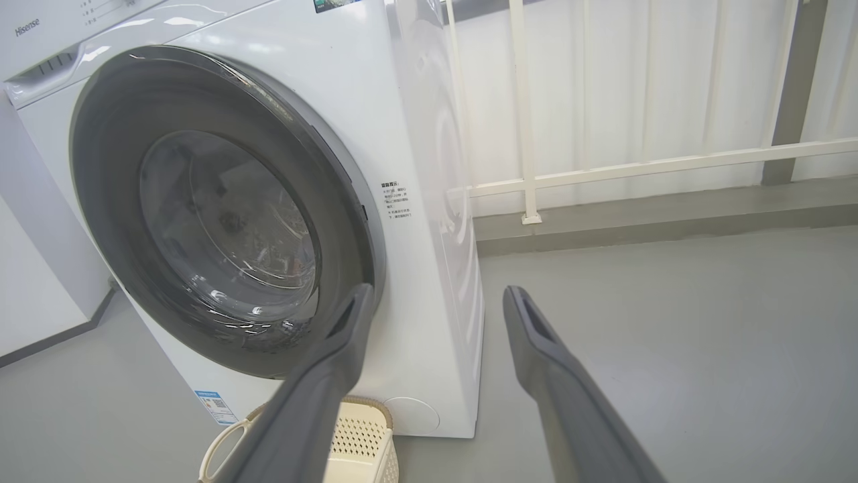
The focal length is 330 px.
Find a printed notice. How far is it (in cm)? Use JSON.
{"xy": [397, 206], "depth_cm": 39.5}
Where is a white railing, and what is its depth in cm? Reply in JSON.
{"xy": [528, 183], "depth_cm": 110.8}
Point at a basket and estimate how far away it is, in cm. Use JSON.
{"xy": [362, 457], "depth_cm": 57.2}
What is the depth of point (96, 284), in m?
1.432
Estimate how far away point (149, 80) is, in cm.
35.1
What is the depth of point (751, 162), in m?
1.058
